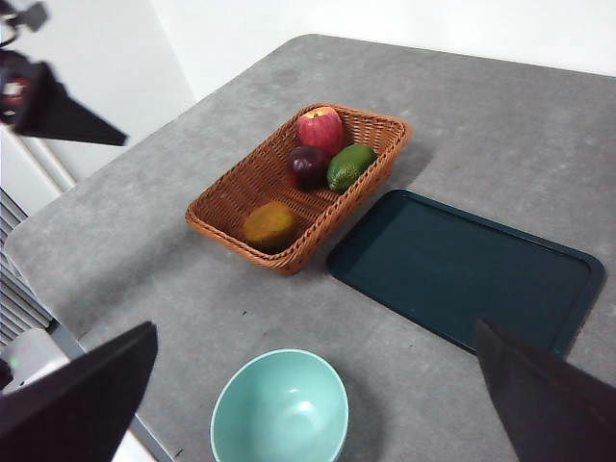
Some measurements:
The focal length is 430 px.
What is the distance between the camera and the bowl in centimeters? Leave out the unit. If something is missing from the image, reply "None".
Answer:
41.7
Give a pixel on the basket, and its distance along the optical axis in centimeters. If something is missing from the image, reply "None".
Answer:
(242,245), 50.5 cm
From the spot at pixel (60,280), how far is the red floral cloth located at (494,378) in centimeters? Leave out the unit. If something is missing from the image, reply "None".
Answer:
None
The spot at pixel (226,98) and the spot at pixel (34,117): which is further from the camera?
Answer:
spot at pixel (226,98)
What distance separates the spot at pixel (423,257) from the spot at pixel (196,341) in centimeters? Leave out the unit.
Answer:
28.1
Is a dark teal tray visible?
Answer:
Yes.
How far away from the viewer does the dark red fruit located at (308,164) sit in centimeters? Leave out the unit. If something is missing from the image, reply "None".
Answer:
58.2
